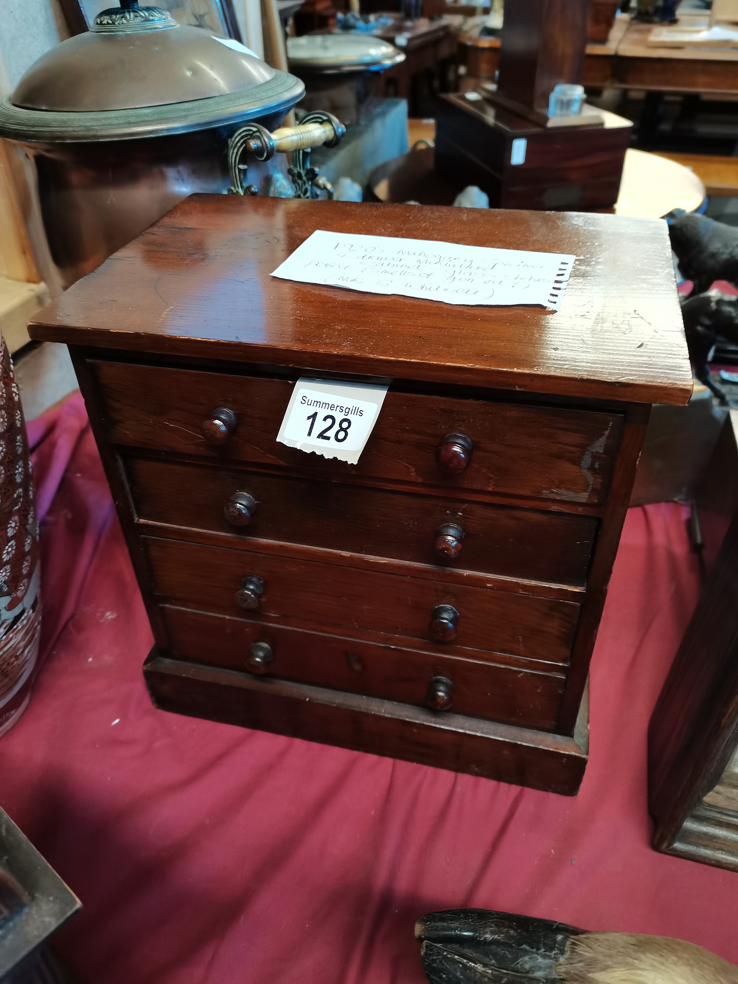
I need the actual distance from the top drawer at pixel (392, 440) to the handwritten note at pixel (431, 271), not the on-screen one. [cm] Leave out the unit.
11.8

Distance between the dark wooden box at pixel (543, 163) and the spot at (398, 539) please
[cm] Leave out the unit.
57.4

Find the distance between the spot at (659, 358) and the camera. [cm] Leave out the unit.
45.9

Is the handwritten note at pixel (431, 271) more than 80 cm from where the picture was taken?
Nope.

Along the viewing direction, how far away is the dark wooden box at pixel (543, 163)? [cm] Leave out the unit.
95.0

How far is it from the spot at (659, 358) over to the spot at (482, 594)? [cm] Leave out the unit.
19.5

